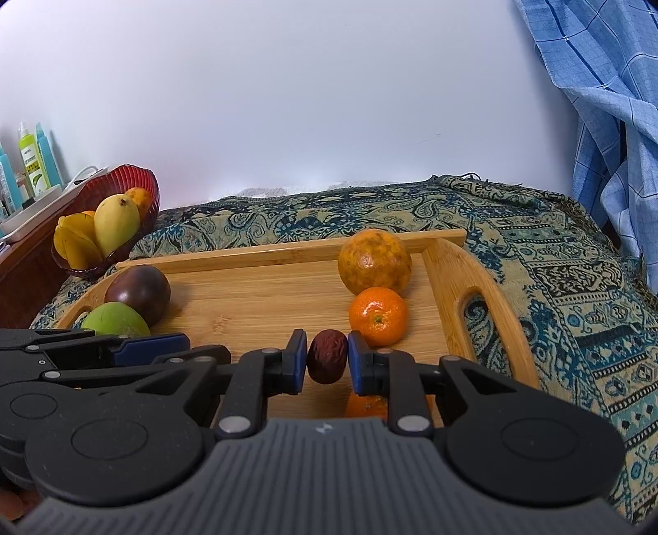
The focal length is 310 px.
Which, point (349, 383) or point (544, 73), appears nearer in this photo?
point (349, 383)

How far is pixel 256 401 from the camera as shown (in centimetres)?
6.5

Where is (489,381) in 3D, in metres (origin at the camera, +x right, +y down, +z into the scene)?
(0.046, 0.033, 0.073)

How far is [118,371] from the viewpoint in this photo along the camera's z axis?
0.320 feet

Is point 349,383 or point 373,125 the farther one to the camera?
point 373,125

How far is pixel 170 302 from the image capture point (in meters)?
0.26

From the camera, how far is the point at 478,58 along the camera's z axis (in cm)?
38.3

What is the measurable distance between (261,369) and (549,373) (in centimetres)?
18.0

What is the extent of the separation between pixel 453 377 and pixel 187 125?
595 millimetres

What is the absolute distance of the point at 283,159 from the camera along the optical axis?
0.53 meters

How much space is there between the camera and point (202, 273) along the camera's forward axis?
0.29 metres

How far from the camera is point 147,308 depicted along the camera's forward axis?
218 mm

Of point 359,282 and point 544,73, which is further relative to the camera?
point 544,73

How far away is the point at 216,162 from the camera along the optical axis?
54.0 cm

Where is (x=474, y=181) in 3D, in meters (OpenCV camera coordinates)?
(0.223, -0.123, 0.411)

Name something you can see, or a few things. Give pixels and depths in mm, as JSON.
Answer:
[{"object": "mandarin", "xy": [377, 315], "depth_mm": 175}, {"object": "wooden tray", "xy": [444, 272], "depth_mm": 219}, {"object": "red bowl", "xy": [140, 181], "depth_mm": 430}]

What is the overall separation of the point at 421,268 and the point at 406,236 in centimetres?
3.4

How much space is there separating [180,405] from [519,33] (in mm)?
629
